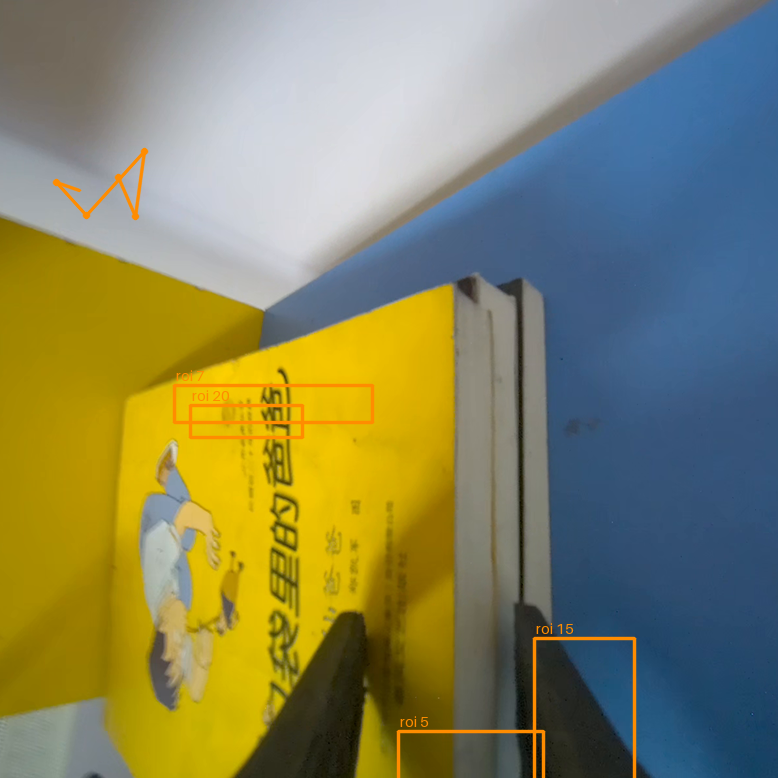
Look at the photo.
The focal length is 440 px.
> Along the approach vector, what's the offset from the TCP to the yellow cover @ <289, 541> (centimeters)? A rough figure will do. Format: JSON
{"result_cm": 2}
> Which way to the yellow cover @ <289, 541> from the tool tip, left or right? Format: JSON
{"result": "left"}
